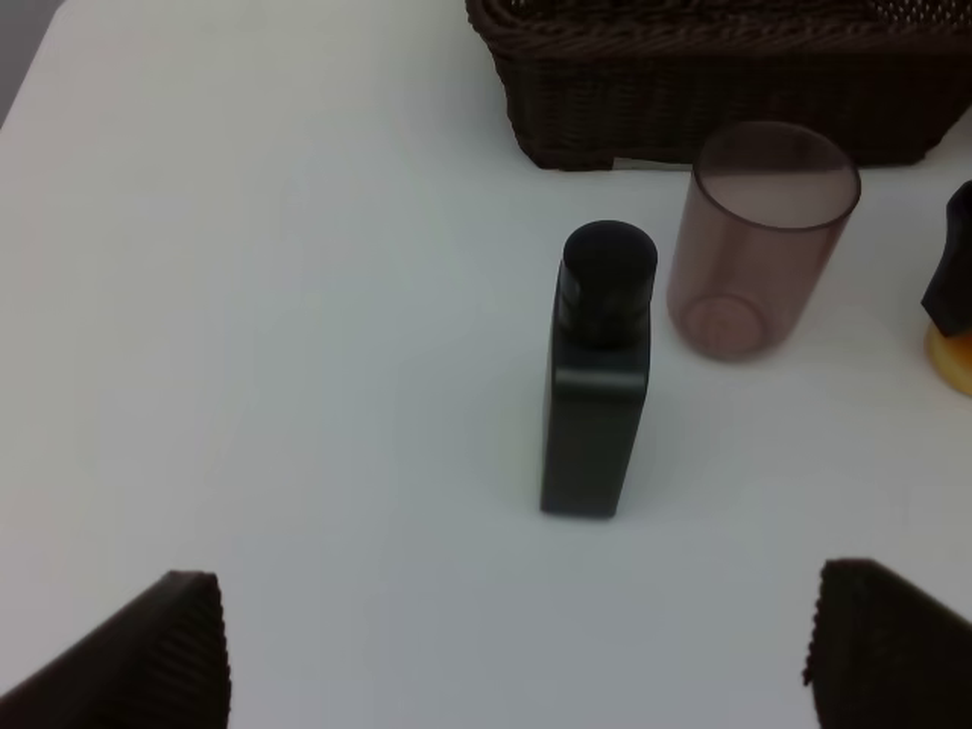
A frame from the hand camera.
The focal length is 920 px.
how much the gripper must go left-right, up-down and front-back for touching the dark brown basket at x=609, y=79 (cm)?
The dark brown basket is 5.5 centimeters to the right, 2.9 centimeters up and 36.2 centimeters forward.
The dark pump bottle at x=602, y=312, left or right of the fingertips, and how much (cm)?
My estimate is 3.3 centimeters to the right.
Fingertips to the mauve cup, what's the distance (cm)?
Close to 31.9 centimeters.
